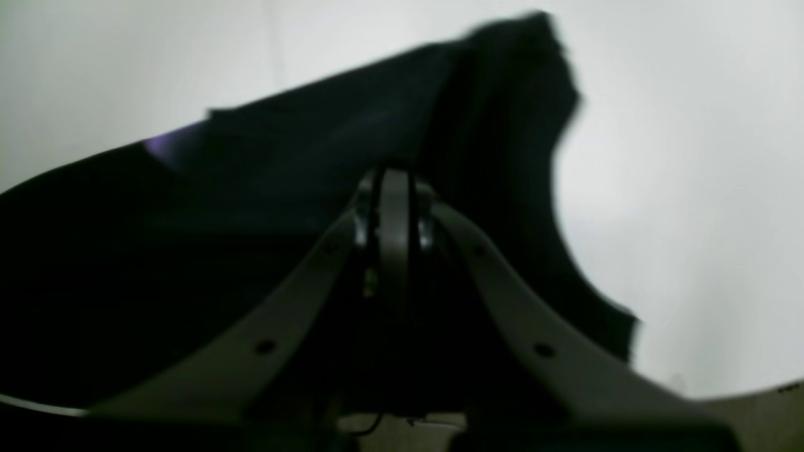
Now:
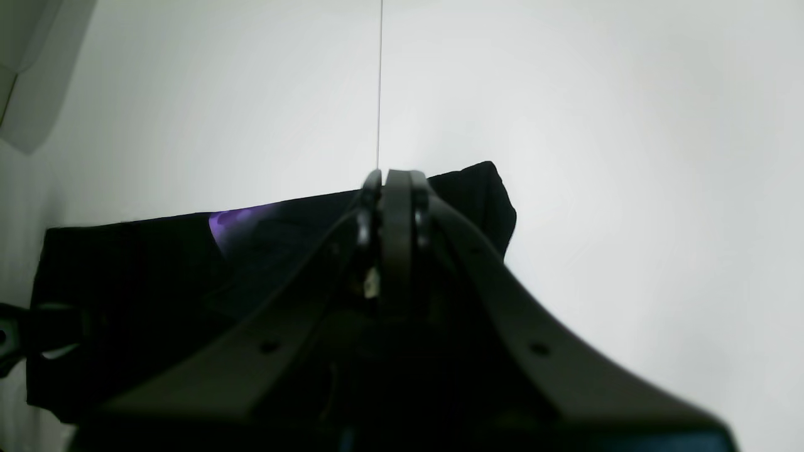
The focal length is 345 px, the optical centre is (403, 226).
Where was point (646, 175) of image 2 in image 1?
out of view
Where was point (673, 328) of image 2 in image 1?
[625, 72]
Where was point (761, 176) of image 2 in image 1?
out of view
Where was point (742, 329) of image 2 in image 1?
[706, 54]
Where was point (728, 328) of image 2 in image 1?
[689, 56]
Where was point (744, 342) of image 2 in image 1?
[707, 69]
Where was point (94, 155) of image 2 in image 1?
out of view
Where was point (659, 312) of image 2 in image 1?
[608, 57]
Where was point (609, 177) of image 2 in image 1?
out of view
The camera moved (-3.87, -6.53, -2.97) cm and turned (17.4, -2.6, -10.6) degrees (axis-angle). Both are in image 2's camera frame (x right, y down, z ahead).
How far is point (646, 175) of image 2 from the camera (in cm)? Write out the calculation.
Same point in image 1: out of view, so can't triangulate
Depth by eye ≈ 24.0 cm
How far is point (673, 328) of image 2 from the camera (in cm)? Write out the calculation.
Same point in image 1: (625, 72)
Lens distortion: small
With the camera's turn undone = (625, 72) rotated by (-17.4, 2.6, 10.6) degrees = (646, 224)
Disparity in y = 224 − 328 = -104 px
Pixels from centre = 224 − 226 = -2 px
Depth = (focal length × move down − pixels from centre × move ahead) ÷ disparity = (345 × (-6.53) − (-2) × (-2.97)) ÷ (-104) = (-2252.85 − 5.94) ÷ (-104) = -2258.79 ÷ (-104) = 21.7 cm
